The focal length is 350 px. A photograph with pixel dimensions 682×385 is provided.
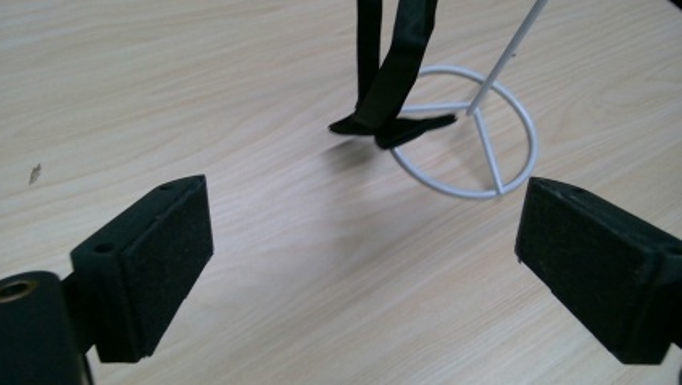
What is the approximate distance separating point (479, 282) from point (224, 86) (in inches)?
10.15

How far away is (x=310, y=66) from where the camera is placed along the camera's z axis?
321 mm

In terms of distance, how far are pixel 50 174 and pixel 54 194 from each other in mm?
17

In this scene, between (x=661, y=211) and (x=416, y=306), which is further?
(x=661, y=211)

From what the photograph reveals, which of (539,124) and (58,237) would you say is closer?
(58,237)

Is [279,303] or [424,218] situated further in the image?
[424,218]

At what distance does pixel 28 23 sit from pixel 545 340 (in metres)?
0.489

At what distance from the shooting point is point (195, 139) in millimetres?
274

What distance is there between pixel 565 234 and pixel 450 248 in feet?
0.593

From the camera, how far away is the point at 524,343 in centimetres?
23.4

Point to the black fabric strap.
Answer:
[397, 74]

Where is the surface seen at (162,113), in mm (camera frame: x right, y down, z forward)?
(-145, -64, 281)

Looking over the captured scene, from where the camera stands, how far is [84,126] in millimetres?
268

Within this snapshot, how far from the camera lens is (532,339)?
236 mm

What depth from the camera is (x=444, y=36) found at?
14.12 inches

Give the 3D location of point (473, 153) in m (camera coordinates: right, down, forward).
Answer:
(0.112, -0.033, 0.298)

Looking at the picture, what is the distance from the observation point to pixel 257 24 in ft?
1.107

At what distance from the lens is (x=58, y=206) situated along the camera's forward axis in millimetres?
239
